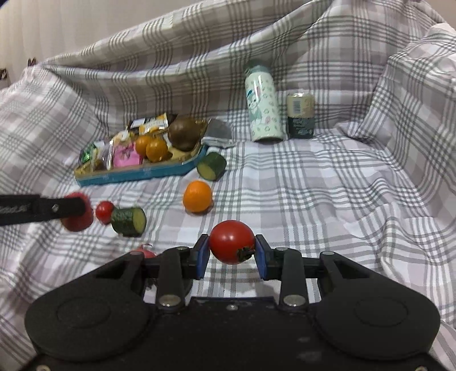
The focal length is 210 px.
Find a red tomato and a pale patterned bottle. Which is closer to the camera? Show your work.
Red tomato: at (231, 240), depth ≈ 13.1 cm
Pale patterned bottle: at (260, 90), depth ≈ 40.0 cm
Depths: 13.1 < 40.0
Closer to the camera: red tomato
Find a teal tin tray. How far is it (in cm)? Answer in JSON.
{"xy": [143, 173], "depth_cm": 35.3}
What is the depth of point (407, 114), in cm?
24.2
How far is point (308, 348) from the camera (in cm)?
3.8
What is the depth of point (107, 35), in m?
0.385
